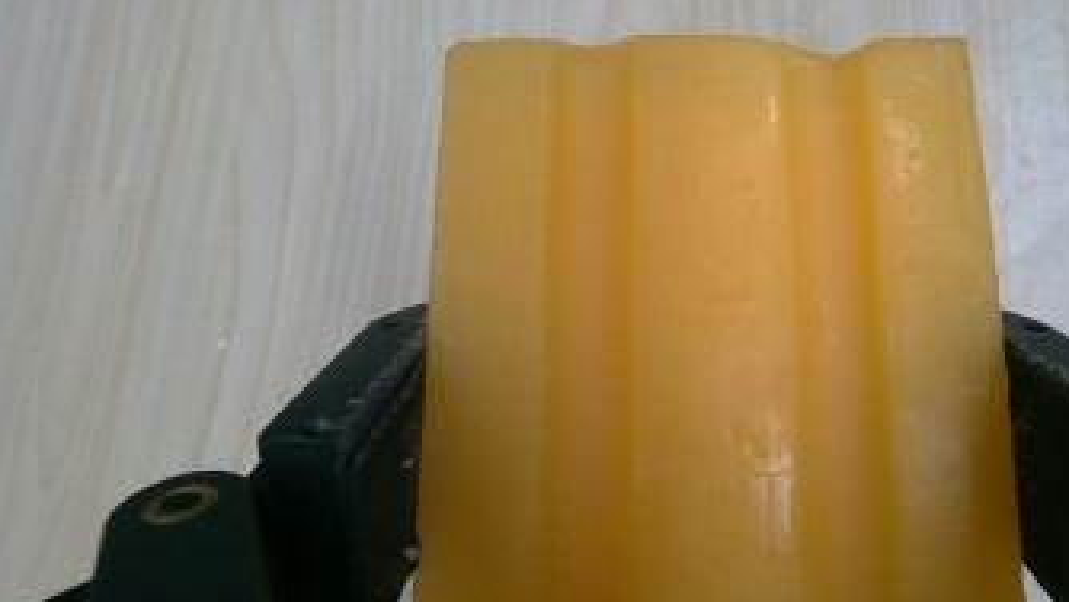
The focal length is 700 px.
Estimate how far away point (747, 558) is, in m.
0.074
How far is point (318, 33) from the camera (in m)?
0.248
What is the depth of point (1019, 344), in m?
0.081
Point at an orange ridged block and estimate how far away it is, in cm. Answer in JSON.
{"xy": [718, 501], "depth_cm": 7.5}
